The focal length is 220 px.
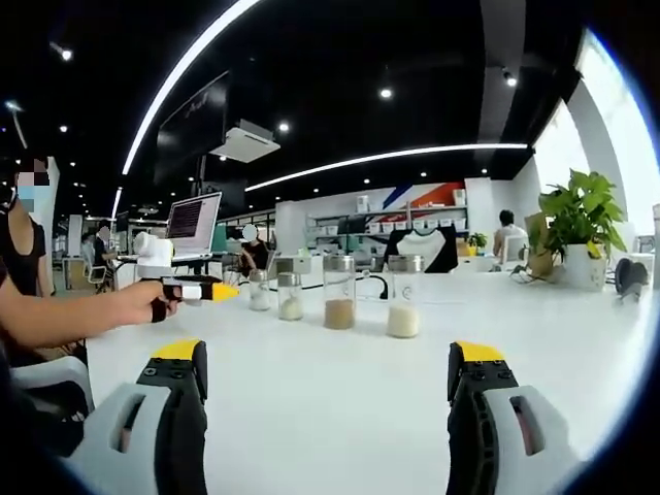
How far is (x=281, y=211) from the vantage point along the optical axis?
5844 millimetres

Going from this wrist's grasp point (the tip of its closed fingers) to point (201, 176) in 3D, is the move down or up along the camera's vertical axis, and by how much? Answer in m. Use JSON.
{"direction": "up", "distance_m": 0.368}

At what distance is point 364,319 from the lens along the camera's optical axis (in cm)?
38.6

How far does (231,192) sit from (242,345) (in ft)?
6.37

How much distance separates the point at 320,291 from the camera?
0.69m

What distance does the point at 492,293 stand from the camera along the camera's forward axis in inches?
18.54

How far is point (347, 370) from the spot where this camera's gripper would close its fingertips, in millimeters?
112

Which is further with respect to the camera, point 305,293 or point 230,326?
point 305,293

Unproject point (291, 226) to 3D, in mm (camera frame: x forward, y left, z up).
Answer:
(5832, 972, 569)

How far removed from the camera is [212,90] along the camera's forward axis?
23.56 inches

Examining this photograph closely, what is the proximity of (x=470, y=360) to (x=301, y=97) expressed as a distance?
3252 millimetres

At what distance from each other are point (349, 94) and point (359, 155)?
189.4 cm

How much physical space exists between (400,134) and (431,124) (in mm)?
630

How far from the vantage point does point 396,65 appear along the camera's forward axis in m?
1.78

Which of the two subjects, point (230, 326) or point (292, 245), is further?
point (292, 245)

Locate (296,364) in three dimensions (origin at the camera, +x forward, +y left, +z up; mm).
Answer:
(223, 35, -134)

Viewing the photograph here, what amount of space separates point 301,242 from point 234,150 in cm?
328.7

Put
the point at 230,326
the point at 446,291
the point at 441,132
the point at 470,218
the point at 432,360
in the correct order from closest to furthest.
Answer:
the point at 432,360
the point at 230,326
the point at 446,291
the point at 441,132
the point at 470,218

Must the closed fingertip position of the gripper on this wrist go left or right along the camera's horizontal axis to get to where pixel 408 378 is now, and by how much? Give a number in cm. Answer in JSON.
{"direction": "right", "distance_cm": 7.0}

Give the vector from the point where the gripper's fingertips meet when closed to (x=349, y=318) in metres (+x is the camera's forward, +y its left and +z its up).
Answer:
(0.214, -0.024, -0.060)

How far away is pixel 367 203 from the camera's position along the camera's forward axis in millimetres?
5379

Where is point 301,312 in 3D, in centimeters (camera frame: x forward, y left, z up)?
(40.2, 4.9, -12.5)

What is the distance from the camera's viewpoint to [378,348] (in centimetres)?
26.0

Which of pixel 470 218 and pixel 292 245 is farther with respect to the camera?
pixel 292 245

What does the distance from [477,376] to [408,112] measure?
358.8 cm

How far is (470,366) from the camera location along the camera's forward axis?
7.0 centimetres

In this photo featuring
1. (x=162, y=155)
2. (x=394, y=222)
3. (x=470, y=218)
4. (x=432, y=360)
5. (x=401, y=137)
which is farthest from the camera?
(x=394, y=222)
